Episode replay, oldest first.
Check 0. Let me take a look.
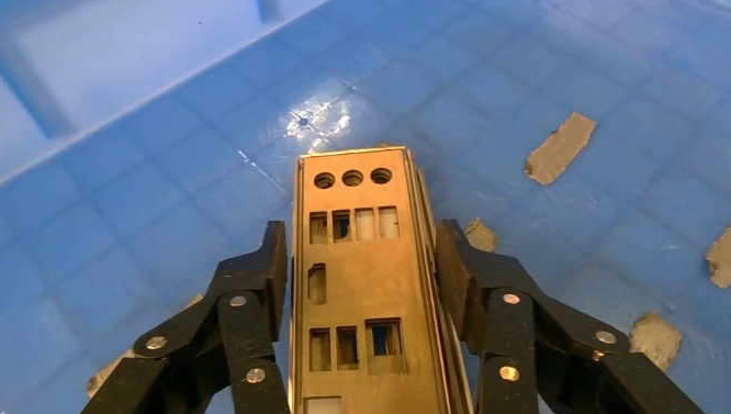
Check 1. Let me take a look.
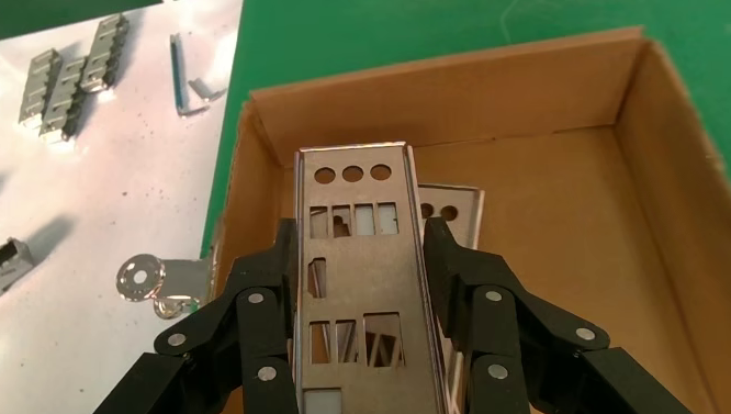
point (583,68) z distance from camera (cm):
21.5
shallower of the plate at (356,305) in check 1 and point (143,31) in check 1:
plate at (356,305) in check 1
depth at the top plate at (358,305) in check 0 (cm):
14.8
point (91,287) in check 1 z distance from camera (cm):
38.7
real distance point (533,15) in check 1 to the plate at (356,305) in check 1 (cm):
22.9
